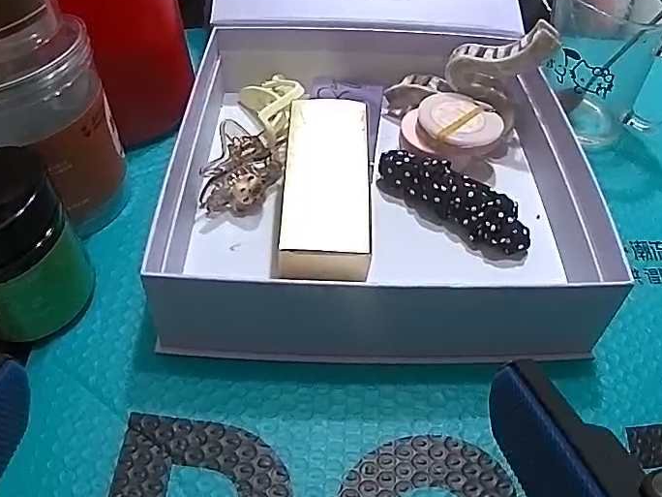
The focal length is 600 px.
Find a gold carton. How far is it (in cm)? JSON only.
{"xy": [323, 229], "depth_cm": 28.0}
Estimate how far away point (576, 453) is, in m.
0.076
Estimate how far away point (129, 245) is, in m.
0.333
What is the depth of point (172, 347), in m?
0.278
